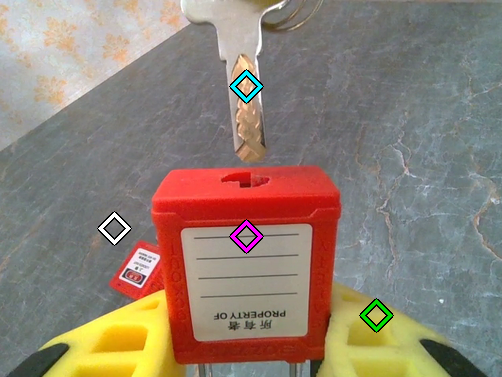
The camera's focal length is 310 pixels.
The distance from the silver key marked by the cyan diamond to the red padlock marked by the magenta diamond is 0.033 metres.
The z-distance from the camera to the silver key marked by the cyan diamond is 0.068 metres.
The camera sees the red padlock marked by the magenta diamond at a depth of 0.065 metres.
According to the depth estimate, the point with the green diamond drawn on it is 0.071 metres from the camera.
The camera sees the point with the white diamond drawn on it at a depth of 0.325 metres.
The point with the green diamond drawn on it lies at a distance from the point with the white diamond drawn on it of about 0.306 metres.
